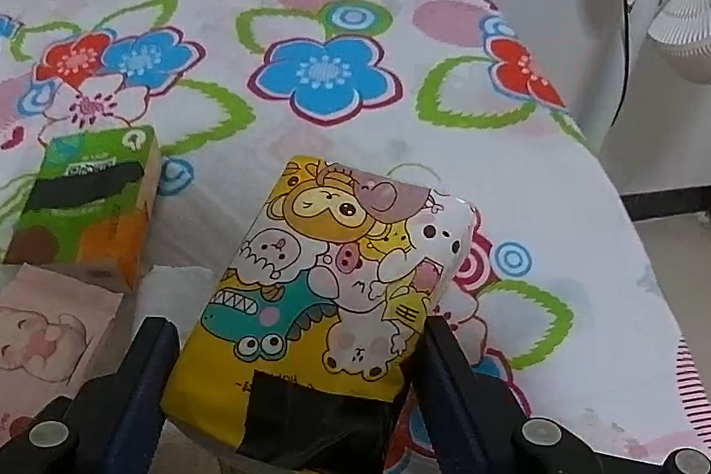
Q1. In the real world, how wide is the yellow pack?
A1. From the image, the width of the yellow pack is estimated at 1.8 inches.

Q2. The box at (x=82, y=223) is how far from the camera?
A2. The box at (x=82, y=223) sits 7.5 inches from the camera.

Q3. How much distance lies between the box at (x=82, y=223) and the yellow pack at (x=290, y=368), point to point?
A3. From the box at (x=82, y=223) to the yellow pack at (x=290, y=368) it is 4.7 inches.

